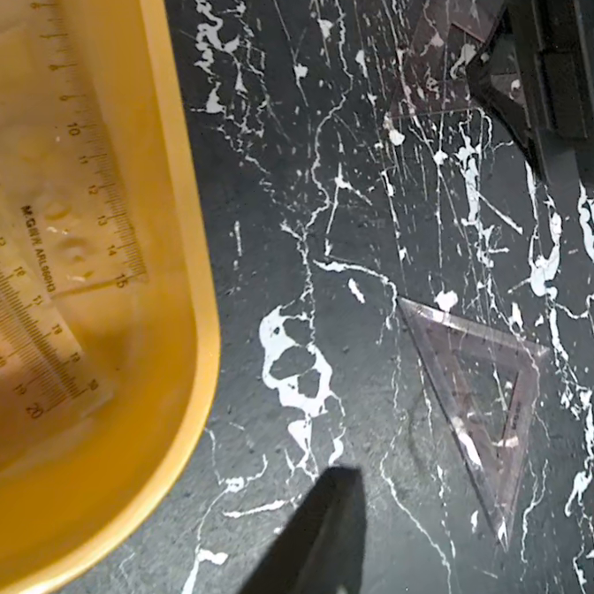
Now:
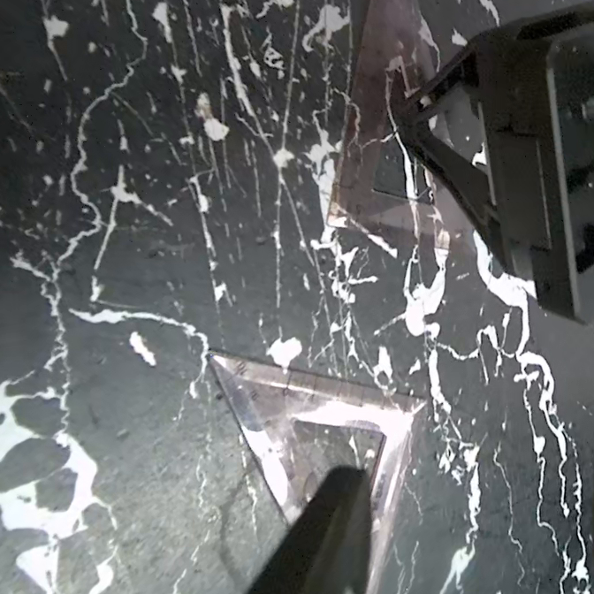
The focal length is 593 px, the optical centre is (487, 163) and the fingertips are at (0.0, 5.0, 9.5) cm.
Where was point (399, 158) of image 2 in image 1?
[520, 158]
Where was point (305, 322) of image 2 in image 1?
[459, 279]
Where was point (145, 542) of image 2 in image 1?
[361, 428]
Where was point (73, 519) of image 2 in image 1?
[319, 404]
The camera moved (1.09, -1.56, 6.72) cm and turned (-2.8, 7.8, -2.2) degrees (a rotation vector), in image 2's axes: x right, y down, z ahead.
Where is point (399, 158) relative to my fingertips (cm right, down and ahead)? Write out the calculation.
Same point in image 1: (520, 158)
Lens distortion: small
With the camera's turn undone = (520, 158) rotated by (2.8, -7.8, 2.2) degrees = (440, 129)
Parallax in x = 440 - 399 = 41 px
Pixels from centre = 440 - 487 = -47 px
Depth = (focal length × move right - pixels from centre × move ahead) / parallax = (593 × 1.09 - (-47) × 6.72) / 41 = (646.37 - (-315.84)) / 41 = 962.21 / 41 = 23.5 cm
Right of the camera = (x - centre x) × depth / focal length = (399 - 487) × 23.5 / 593 = -3.5 cm
Down from the camera = (y - centre y) × depth / focal length = (158 - 163) × 23.5 / 593 = -0.2 cm
Offset = (right, down, depth) - fingertips = (-3.5, -0.2, 23.5) - (0.0, 5.0, 9.5) = (-3.5, -5.2, 14.0) cm
Between the fingers? no
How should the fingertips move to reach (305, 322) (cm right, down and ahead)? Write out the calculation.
Same point in image 1: (459, 279)
Lens distortion: small
With the camera's turn undone = (459, 279) rotated by (2.8, -7.8, 2.2) degrees = (374, 248)
Parallax in y = 248 - 322 = -74 px
Pixels from centre = 248 - 163 = 85 px
Depth = (focal length × move down - pixels from centre × move ahead) / parallax = (593 × (-1.56) - 85 × 6.72) / (-74) = (-925.08 - 571.2) / (-74) = -1496.28 / (-74) = 20.2 cm
Right of the camera ≈ -6.2 cm
Down from the camera ≈ 5.1 cm
Offset = (right, down, depth) - fingertips = (-6.2, 5.1, 20.2) - (0.0, 5.0, 9.5) = (-6.2, 0.1, 10.7) cm
Between the fingers? no
